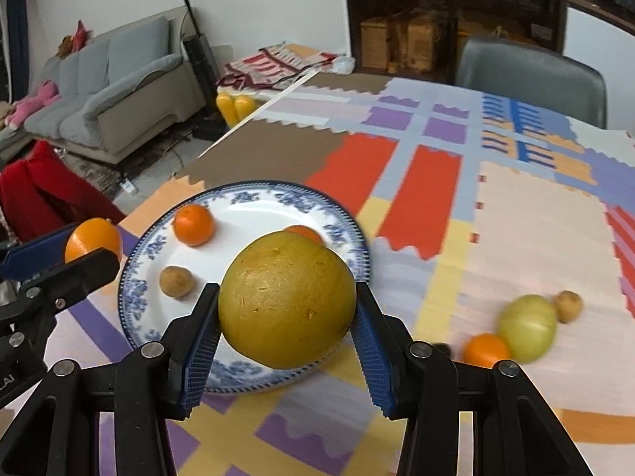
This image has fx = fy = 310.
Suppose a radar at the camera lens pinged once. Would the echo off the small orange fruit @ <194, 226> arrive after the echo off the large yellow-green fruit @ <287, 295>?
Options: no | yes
yes

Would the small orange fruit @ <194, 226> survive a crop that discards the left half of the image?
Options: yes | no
no

